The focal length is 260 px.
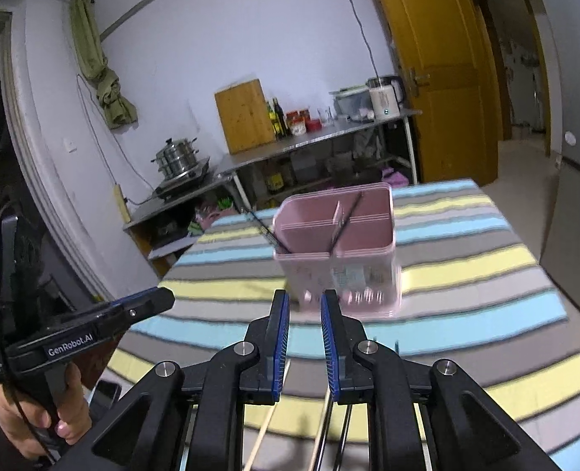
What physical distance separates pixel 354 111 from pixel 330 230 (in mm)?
1399

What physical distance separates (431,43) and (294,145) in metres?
1.142

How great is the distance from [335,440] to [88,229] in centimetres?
138.4

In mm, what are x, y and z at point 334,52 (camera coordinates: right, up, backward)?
(288, 1237, -1406)

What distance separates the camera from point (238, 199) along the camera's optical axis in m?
1.343

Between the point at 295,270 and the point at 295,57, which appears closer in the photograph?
the point at 295,270

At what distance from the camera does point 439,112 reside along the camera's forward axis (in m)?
1.326

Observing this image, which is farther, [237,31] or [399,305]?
[237,31]

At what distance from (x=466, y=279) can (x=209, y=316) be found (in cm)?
41.4

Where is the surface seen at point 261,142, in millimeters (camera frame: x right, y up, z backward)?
(-187, 603, -1592)

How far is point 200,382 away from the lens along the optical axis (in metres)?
0.067

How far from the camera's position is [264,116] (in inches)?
59.87

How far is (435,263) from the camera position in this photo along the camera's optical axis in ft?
1.136

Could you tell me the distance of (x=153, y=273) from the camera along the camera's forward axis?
1498 millimetres

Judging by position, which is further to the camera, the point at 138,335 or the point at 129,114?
the point at 129,114

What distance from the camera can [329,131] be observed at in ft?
4.414

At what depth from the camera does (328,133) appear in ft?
4.223
